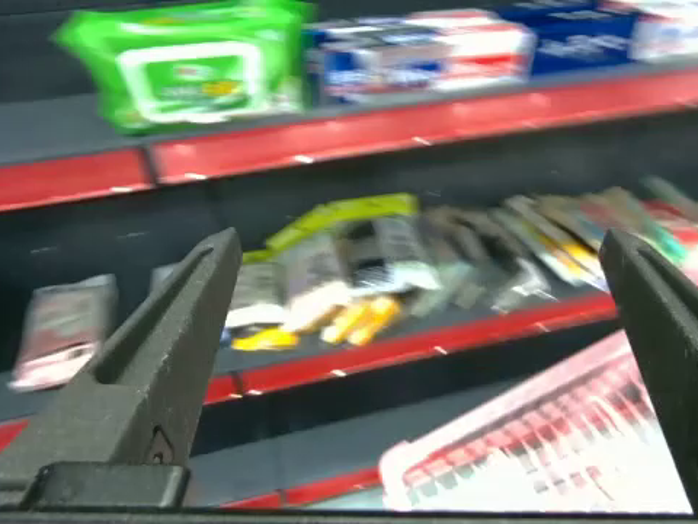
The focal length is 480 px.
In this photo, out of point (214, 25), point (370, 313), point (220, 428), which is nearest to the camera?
point (214, 25)

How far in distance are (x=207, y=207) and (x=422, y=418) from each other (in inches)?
26.13

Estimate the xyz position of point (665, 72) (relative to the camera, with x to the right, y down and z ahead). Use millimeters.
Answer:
(390, -235, 560)

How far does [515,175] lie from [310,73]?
62.4 centimetres

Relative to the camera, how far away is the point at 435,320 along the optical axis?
822 mm

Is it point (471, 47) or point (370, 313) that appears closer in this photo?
point (471, 47)

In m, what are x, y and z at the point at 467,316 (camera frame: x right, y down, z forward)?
(0.208, 0.098, 0.827)

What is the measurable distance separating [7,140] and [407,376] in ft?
2.99

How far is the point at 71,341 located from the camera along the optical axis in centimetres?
81.4

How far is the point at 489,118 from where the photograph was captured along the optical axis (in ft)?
1.78

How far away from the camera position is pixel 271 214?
0.98m

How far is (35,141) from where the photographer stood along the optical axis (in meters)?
0.50

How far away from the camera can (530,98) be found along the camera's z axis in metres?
0.54

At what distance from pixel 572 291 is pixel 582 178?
338 mm

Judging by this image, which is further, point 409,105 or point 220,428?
point 220,428

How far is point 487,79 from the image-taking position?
0.55 m

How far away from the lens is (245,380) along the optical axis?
0.80 metres

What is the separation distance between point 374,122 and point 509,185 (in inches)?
23.64

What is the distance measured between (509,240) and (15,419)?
0.88 m

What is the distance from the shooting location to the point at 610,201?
977mm

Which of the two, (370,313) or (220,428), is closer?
(370,313)

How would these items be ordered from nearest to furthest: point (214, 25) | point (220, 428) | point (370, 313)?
1. point (214, 25)
2. point (370, 313)
3. point (220, 428)

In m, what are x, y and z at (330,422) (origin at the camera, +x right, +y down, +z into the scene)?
(-0.043, 0.376, 1.108)
